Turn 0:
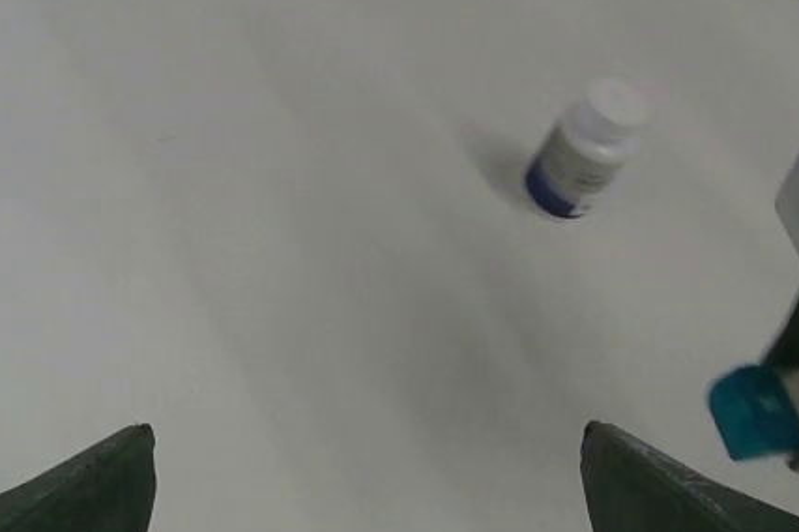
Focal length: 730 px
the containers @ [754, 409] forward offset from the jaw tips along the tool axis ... 10 cm
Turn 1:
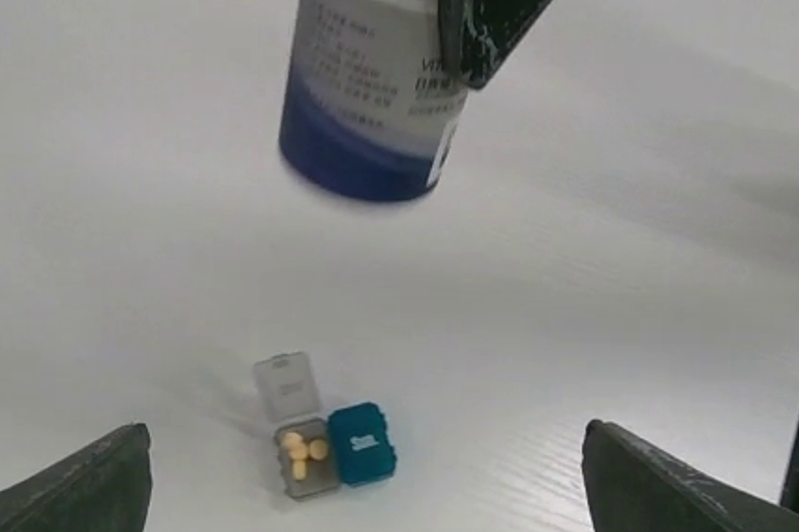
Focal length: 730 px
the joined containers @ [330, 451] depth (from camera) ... 38 cm
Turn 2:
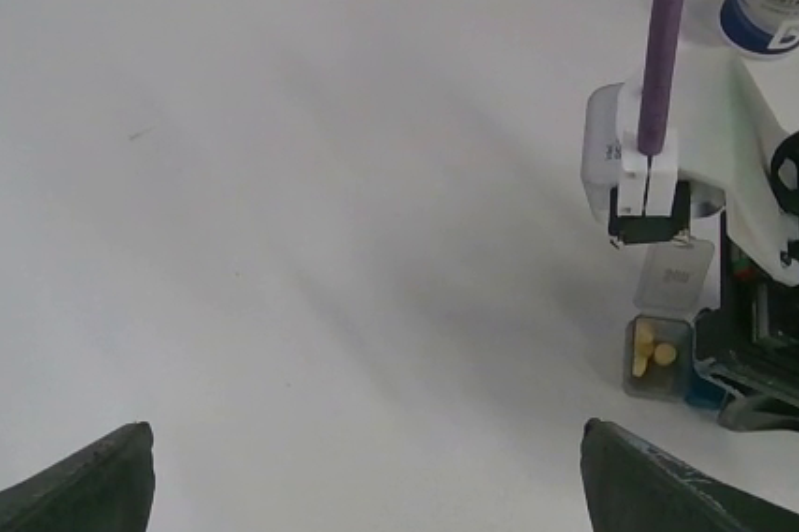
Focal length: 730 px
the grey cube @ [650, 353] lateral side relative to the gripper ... right
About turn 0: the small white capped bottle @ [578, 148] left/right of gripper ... right
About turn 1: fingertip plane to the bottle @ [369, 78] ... 9 cm
